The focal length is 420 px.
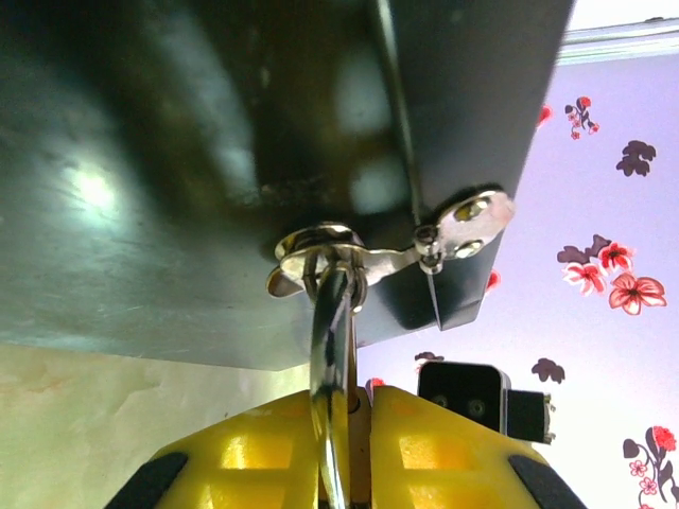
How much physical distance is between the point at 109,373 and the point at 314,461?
129 mm

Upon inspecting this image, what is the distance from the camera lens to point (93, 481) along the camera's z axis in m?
0.155

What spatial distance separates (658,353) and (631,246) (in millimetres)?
149

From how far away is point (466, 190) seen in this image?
7.3cm

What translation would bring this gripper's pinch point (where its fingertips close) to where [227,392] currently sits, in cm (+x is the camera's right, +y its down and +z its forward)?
(-6.8, 5.3, 15.3)

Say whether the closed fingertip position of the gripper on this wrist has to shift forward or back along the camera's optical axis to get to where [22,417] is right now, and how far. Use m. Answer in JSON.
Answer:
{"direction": "forward", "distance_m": 0.034}

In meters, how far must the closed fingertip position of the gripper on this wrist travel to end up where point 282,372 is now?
0.246

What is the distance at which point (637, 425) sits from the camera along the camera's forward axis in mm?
544

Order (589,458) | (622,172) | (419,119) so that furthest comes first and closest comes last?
(622,172) > (589,458) > (419,119)

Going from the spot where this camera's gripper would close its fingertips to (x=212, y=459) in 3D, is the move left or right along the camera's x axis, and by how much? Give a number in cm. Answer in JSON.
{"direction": "left", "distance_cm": 2.0}

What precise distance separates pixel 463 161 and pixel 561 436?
0.627m

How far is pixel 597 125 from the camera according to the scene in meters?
0.629

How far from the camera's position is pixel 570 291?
0.595 m

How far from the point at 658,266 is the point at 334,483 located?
0.676 metres

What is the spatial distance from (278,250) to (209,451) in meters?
0.037

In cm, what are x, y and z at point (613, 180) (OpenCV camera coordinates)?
(40.5, -10.8, 60.9)

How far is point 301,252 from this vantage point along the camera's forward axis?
77mm

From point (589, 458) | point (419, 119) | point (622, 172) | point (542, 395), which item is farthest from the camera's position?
point (622, 172)

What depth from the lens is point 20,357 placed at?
128 millimetres

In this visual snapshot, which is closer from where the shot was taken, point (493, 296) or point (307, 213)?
point (307, 213)

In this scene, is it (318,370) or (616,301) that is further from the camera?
(616,301)

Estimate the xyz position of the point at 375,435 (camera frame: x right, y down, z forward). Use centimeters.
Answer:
(0.6, 3.1, 7.1)

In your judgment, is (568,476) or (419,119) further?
(568,476)

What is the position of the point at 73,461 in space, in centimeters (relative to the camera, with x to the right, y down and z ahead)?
(-9.4, 7.4, 14.7)

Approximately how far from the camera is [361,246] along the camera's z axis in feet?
0.266

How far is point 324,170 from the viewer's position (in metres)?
0.063

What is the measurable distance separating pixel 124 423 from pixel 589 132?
27.77 inches
